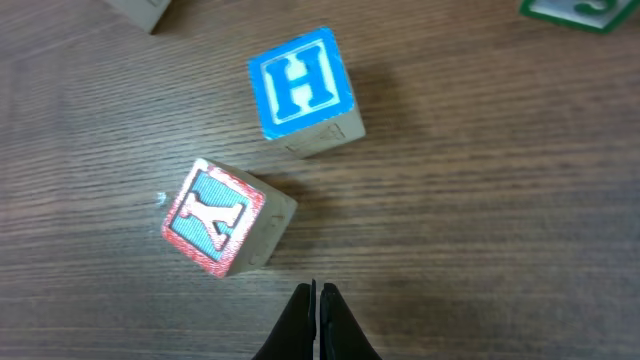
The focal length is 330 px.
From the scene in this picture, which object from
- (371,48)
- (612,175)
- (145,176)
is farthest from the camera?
(145,176)

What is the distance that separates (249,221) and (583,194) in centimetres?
10.6

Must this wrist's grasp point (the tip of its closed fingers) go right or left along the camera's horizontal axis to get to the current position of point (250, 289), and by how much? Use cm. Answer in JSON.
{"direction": "left", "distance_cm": 2.6}

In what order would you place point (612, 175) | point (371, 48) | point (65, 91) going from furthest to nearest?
1. point (65, 91)
2. point (371, 48)
3. point (612, 175)

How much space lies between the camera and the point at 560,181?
105 millimetres

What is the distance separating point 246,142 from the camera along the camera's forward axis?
13.9cm

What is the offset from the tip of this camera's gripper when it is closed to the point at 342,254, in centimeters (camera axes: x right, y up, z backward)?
(1.0, 0.7, -2.7)

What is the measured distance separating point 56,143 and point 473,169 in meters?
0.20

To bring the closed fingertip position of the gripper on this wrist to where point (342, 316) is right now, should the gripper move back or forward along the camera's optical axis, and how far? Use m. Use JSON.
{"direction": "back", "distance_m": 0.024}

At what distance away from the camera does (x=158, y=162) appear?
150 millimetres

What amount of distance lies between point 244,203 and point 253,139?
44mm

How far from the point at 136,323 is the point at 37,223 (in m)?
0.08

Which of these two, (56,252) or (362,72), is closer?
(362,72)

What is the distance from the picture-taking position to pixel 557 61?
110mm

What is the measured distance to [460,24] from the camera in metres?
0.12

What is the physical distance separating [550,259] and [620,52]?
0.235 feet

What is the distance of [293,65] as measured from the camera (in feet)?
0.34

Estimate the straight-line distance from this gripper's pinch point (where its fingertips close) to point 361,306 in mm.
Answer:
30

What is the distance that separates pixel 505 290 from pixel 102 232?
17.2 centimetres

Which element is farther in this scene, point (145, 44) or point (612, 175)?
point (145, 44)

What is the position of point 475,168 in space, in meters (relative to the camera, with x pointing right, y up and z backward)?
(0.055, 0.004, -0.113)

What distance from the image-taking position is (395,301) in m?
0.11

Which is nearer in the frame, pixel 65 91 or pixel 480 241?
pixel 480 241

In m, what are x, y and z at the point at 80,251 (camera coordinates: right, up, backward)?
(-0.115, -0.035, -0.156)

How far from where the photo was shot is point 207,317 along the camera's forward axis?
0.13 m

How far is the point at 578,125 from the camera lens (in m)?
0.11

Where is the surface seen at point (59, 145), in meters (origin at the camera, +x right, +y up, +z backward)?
(-0.136, 0.018, -0.170)
